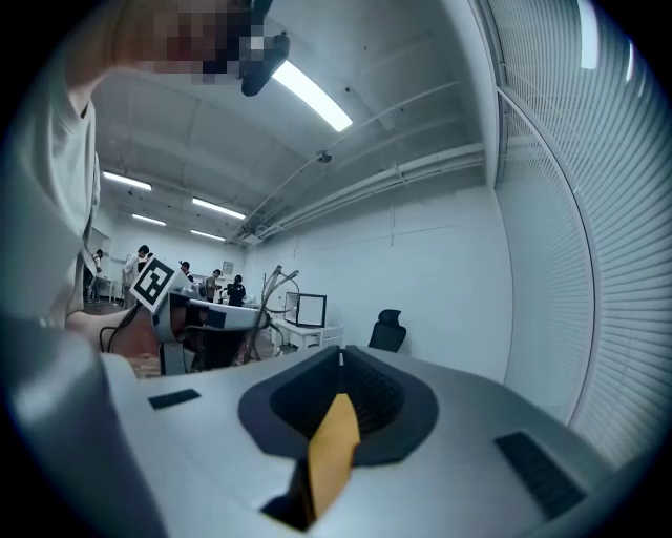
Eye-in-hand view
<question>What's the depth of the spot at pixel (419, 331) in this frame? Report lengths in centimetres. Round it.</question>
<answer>168cm</answer>
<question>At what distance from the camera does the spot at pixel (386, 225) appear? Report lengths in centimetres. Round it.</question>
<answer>225cm</answer>
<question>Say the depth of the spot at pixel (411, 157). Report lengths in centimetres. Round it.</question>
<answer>195cm</answer>
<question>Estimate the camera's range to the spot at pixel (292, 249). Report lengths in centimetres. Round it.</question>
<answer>382cm</answer>
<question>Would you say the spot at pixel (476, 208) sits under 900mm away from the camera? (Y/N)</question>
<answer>N</answer>
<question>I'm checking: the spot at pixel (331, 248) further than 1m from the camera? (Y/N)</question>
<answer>Y</answer>
